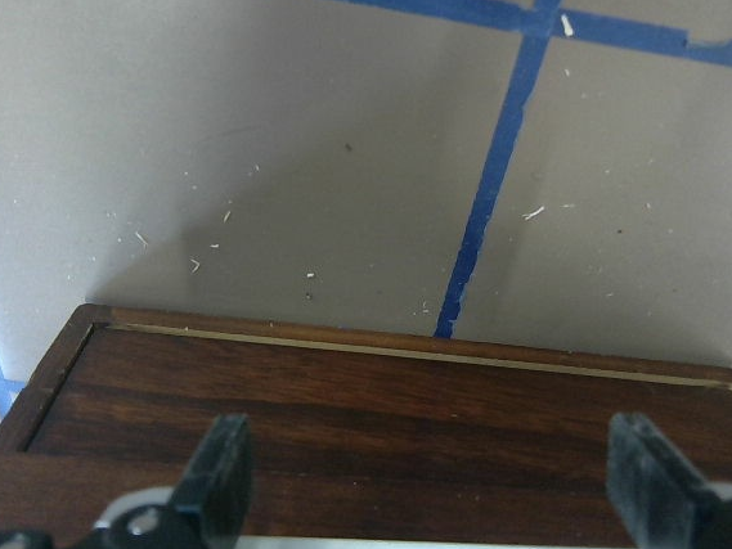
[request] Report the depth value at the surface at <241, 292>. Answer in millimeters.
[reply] ~296 millimeters
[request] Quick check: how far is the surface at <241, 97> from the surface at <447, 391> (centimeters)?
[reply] ~15.9 centimeters
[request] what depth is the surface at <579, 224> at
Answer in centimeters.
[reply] ~26.6 centimeters
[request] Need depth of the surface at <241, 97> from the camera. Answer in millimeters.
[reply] ~236 millimeters
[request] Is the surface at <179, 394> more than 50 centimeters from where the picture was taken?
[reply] no
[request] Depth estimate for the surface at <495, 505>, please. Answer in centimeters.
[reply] ~18.9 centimeters
